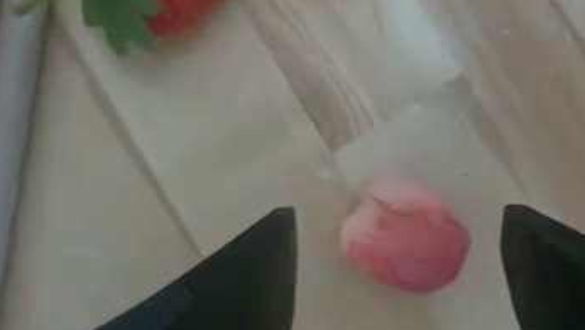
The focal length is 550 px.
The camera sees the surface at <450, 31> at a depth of 0.151 meters.
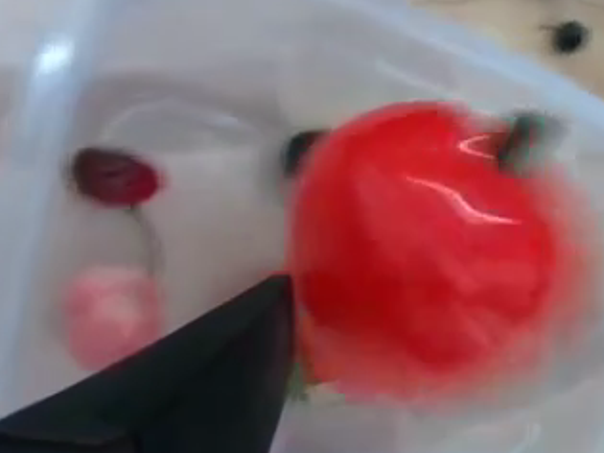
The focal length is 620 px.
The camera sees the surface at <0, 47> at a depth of 0.184 meters.
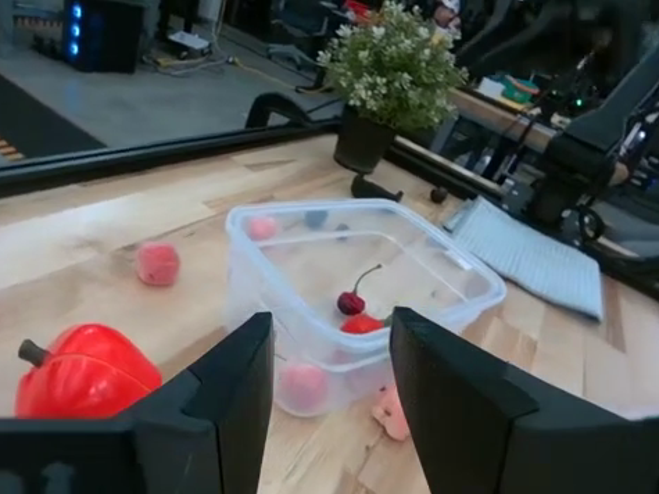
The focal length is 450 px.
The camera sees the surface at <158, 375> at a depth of 0.213 meters.
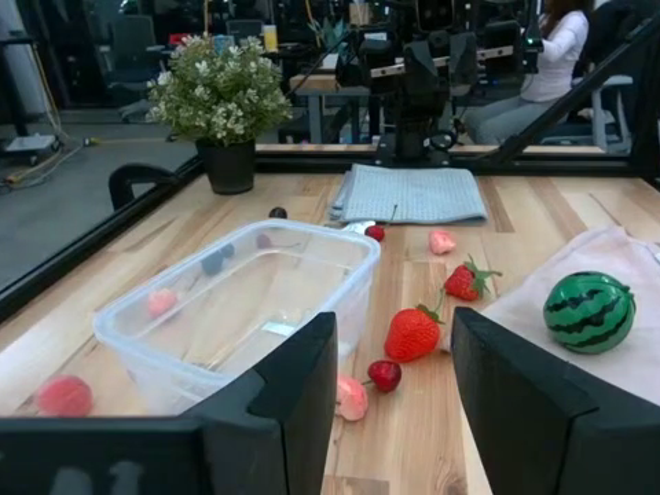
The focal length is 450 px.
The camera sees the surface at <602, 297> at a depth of 0.303 meters.
